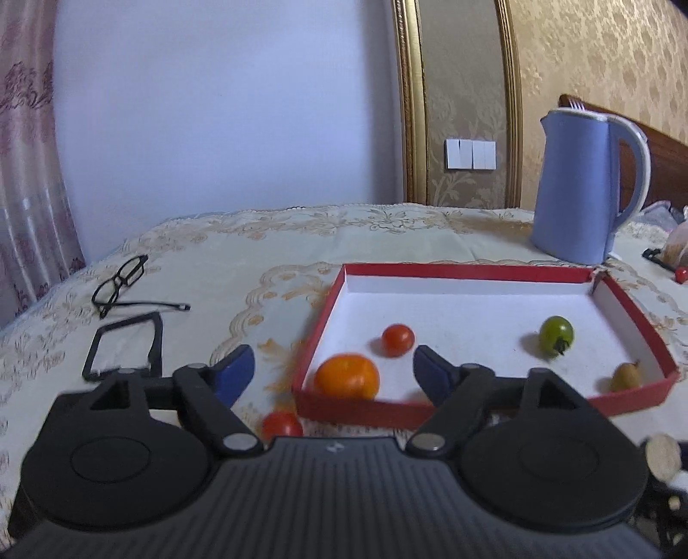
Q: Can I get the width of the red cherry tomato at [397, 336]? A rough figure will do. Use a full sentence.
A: The physical width of the red cherry tomato at [397, 336] comes out to 1 in.
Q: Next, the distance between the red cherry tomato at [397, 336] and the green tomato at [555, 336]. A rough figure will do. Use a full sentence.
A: Taking depth into account, the red cherry tomato at [397, 336] and the green tomato at [555, 336] are 6 in apart.
